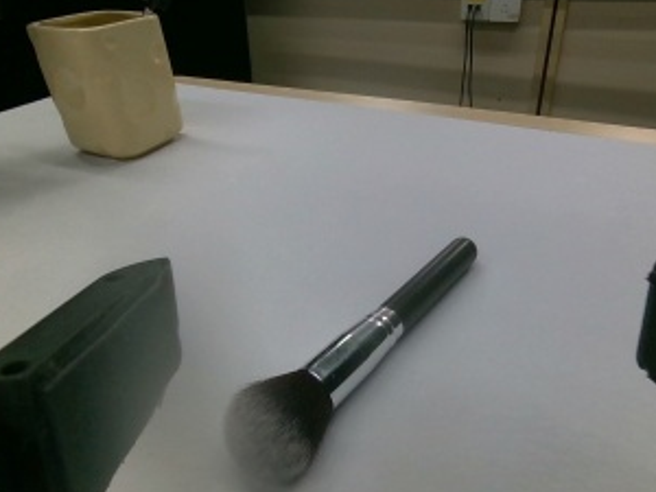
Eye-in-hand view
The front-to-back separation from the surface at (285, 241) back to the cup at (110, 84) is 8.8 cm.
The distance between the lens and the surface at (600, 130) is 46.6 cm.
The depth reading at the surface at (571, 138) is 40.5 cm.
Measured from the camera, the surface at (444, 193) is 33.8 cm away.
